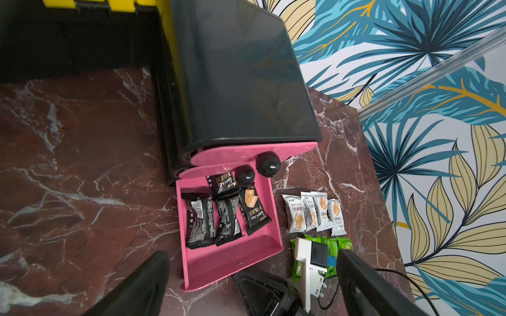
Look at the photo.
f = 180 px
The gripper, to aim squarely at the pulled-out pink drawer at column 232, row 260, must move in the image down.
The approach-axis offset between the TCP and the pulled-out pink drawer at column 232, row 260 is 130 millimeters.
Seen from the wrist camera, the pulled-out pink drawer at column 232, row 260 is offset from the fingertips by 33 millimeters to the left.
